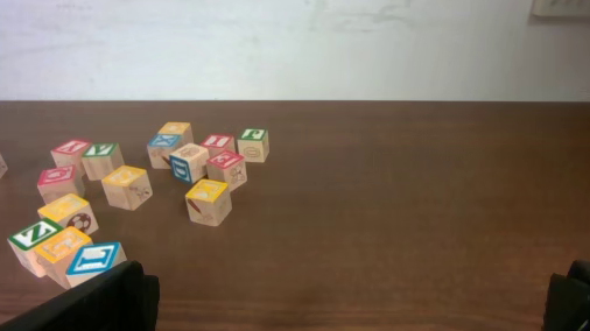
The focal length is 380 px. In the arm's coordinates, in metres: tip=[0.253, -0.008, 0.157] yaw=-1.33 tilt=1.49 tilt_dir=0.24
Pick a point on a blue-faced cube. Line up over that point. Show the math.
Blue-faced cube: at (98, 256)
Going straight down, the gripper lands: below the image
Offset right in the image ≈ -0.177 m
Offset up in the image ≈ 0.138 m
Image right, in the arm's axes = (cos(yaw), sin(yaw)) = (cos(-1.33), sin(-1.33)) = (0.238, -0.971)
Image up, in the arm's axes = (-sin(yaw), cos(yaw)) = (0.971, 0.238)
Move = offset right × image right + offset up × image up = -0.177 × (0.238, -0.971) + 0.138 × (0.971, 0.238) = (0.092, 0.205) m
Goal = tip + move = (0.253, -0.008) + (0.092, 0.205) = (0.345, 0.197) m
Distance to move = √(0.092² + 0.205²) = 0.225 m
Lined up before moving (within 0.02 m)? 0.225 ≥ 0.02, so no
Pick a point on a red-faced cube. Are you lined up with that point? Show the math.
Red-faced cube: at (60, 182)
Going straight down, the gripper lands: below the image
Offset right in the image ≈ -0.267 m
Offset up in the image ≈ 0.233 m
Image right, in the arm's axes = (cos(yaw), sin(yaw)) = (cos(-1.33), sin(-1.33)) = (0.238, -0.971)
Image up, in the arm's axes = (-sin(yaw), cos(yaw)) = (0.971, 0.238)
Move = offset right × image right + offset up × image up = -0.267 × (0.238, -0.971) + 0.233 × (0.971, 0.238) = (0.163, 0.315) m
Goal = tip + move = (0.253, -0.008) + (0.163, 0.315) = (0.416, 0.307) m
Distance to move = √(0.163² + 0.315²) = 0.355 m
Lined up (within 0.02 m)? 0.355 ≥ 0.02, so no
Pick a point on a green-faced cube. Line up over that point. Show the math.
Green-faced cube: at (23, 240)
Going straight down, the gripper lands: below the image
Offset right in the image ≈ -0.245 m
Offset up in the image ≈ 0.154 m
Image right, in the arm's axes = (cos(yaw), sin(yaw)) = (cos(-1.33), sin(-1.33)) = (0.238, -0.971)
Image up, in the arm's axes = (-sin(yaw), cos(yaw)) = (0.971, 0.238)
Move = offset right × image right + offset up × image up = -0.245 × (0.238, -0.971) + 0.154 × (0.971, 0.238) = (0.091, 0.275) m
Goal = tip + move = (0.253, -0.008) + (0.091, 0.275) = (0.344, 0.267) m
Distance to move = √(0.091² + 0.275²) = 0.290 m
Lined up before moving (within 0.02 m)? 0.290 ≥ 0.02, so no
